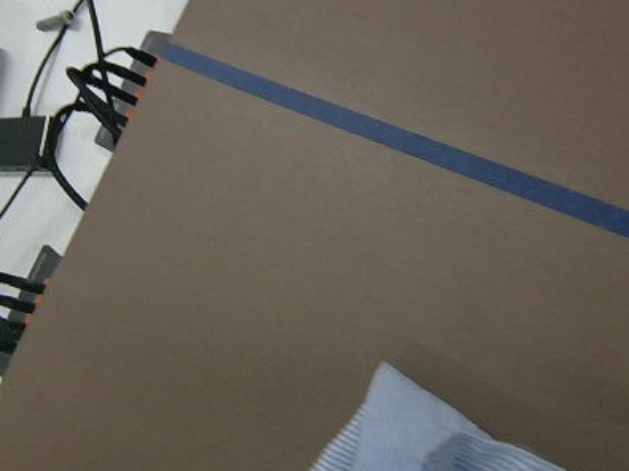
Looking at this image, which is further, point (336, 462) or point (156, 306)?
point (156, 306)

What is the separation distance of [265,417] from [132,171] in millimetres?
154

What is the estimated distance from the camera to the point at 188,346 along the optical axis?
1.169 ft

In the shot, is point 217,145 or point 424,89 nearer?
point 424,89

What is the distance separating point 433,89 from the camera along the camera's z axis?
1.084 ft

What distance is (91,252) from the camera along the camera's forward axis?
39.7 cm

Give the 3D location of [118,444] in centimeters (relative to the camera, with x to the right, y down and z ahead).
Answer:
(-9.6, 10.2, 36.1)

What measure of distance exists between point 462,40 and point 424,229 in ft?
0.290

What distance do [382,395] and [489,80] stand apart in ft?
0.468

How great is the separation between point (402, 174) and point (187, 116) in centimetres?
12.8

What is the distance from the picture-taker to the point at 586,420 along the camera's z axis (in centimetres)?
27.3

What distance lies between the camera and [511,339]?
0.956ft

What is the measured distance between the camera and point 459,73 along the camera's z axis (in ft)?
1.071

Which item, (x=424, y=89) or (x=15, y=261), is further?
(x=15, y=261)

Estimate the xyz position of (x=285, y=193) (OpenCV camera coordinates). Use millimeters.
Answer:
(-14, -20, 352)

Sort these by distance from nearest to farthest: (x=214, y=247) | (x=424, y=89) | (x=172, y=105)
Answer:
1. (x=424, y=89)
2. (x=214, y=247)
3. (x=172, y=105)

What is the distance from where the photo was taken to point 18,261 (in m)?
0.562

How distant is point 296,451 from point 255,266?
8.7cm

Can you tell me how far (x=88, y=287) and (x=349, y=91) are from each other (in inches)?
6.81

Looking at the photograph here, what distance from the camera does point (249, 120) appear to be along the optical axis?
371 mm

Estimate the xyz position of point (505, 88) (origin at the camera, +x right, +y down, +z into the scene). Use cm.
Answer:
(8.2, -6.3, 31.6)

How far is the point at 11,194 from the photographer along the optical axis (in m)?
0.582

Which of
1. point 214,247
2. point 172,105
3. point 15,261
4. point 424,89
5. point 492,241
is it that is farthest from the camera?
point 15,261
